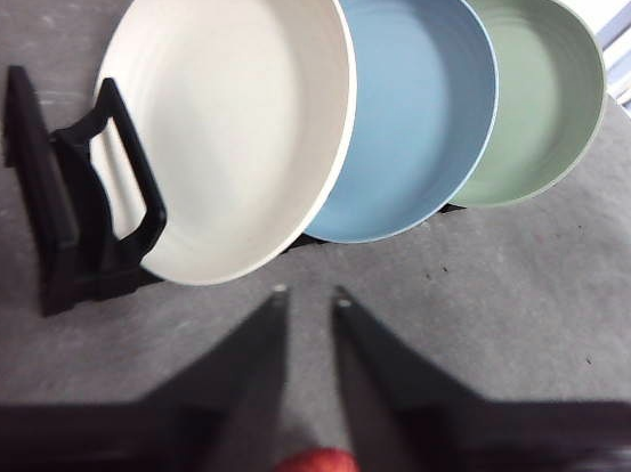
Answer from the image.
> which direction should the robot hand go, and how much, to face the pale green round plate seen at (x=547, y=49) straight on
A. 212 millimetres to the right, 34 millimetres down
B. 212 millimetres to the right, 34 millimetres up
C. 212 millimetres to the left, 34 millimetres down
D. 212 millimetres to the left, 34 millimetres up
B.
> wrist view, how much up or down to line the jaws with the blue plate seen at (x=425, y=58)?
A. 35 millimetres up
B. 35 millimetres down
A.
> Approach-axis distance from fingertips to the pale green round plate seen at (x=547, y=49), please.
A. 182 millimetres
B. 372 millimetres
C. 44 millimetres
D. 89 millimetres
B.
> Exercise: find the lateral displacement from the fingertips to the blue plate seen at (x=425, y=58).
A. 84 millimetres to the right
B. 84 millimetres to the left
A.
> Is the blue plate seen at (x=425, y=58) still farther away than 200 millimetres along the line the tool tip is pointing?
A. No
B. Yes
B.
